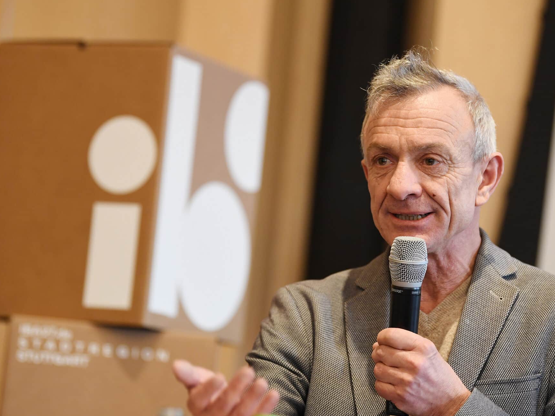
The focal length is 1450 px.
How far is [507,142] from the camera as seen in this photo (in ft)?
19.1

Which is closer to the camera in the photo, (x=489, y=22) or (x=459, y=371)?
(x=459, y=371)

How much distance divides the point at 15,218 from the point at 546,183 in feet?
7.14

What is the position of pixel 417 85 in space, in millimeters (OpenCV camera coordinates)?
(312, -272, 3217)

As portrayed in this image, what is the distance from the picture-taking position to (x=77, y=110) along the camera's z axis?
4703 mm

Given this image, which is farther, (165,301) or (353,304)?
(165,301)

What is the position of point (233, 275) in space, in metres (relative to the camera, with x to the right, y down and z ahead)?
(-0.16, 0.24, 5.28)

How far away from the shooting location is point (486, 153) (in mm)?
3278

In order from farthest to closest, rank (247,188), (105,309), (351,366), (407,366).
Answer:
(247,188), (105,309), (351,366), (407,366)

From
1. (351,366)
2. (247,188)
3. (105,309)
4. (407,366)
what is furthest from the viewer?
(247,188)

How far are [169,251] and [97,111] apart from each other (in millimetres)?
509

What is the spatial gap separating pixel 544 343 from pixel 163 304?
1882 millimetres

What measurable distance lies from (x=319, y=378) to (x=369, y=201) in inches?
142

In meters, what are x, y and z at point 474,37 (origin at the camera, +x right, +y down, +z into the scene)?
(0.80, -0.70, 5.92)

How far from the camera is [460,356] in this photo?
2.99 meters

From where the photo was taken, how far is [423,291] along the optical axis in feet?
11.0

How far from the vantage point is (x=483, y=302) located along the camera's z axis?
3140 mm

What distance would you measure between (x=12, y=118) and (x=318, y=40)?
98.1 inches

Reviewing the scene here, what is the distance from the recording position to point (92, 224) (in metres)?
4.57

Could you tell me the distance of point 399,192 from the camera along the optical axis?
302 cm

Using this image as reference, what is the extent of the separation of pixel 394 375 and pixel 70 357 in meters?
2.05

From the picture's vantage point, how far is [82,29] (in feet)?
23.1

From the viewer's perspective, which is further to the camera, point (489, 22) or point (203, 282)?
point (489, 22)
